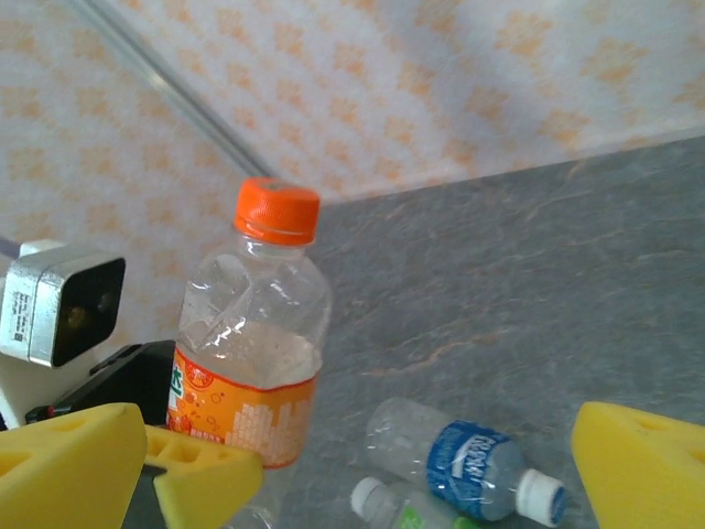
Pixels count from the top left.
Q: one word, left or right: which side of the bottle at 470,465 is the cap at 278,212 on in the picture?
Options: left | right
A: left
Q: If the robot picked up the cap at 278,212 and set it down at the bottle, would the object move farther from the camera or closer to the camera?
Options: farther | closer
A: farther
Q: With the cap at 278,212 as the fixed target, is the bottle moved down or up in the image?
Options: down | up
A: up
